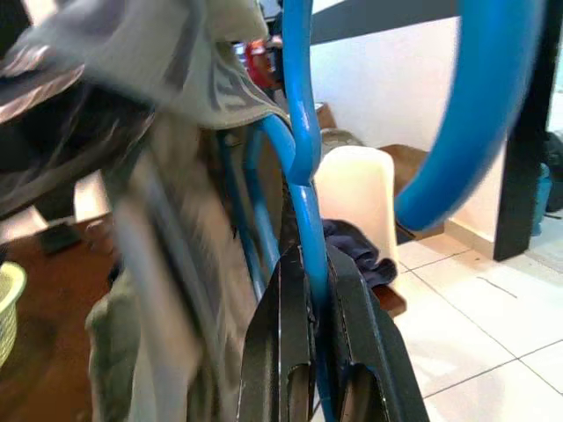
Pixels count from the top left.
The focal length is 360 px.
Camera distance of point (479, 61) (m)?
0.075 m.

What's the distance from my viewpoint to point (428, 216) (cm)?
7.1 cm.

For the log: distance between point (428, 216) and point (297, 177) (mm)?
32 mm.

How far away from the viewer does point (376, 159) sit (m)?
0.818 m.

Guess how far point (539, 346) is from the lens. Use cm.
98.1 cm.

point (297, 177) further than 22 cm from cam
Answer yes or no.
No.

